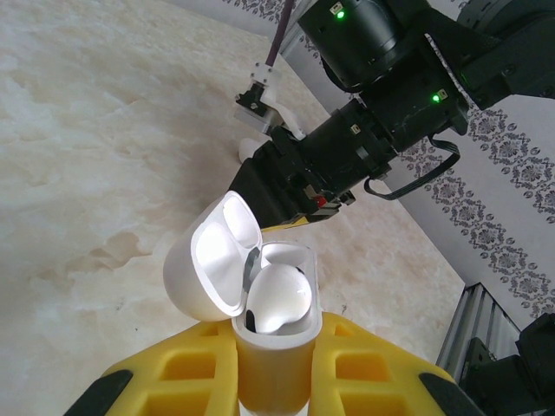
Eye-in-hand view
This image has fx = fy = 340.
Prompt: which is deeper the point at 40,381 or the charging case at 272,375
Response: point at 40,381

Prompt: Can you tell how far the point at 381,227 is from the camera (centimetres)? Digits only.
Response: 57.9

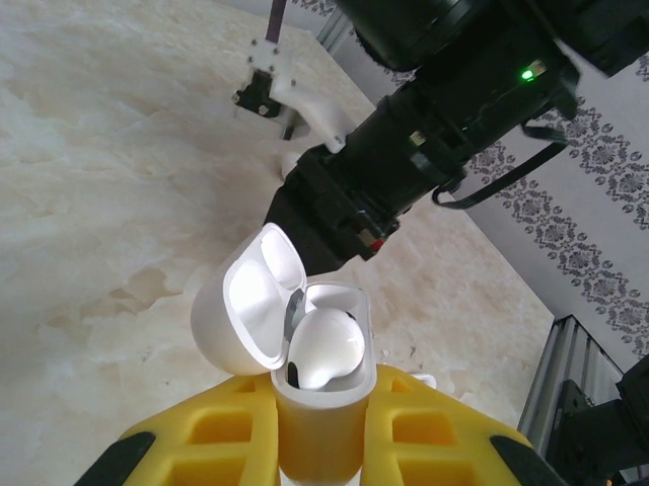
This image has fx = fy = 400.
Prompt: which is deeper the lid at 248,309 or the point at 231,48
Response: point at 231,48

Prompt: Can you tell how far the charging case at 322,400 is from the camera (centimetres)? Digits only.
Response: 7.3

